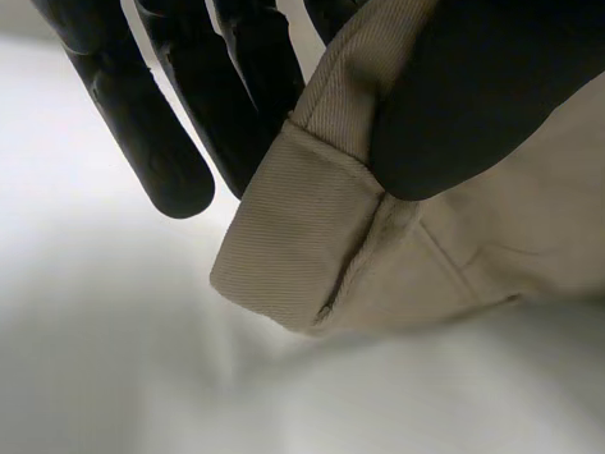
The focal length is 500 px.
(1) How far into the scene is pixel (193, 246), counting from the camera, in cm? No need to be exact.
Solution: 36 cm
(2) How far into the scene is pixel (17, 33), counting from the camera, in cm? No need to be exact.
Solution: 58 cm
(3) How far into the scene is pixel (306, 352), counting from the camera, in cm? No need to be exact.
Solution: 32 cm
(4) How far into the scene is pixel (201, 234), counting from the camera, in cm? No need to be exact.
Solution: 37 cm
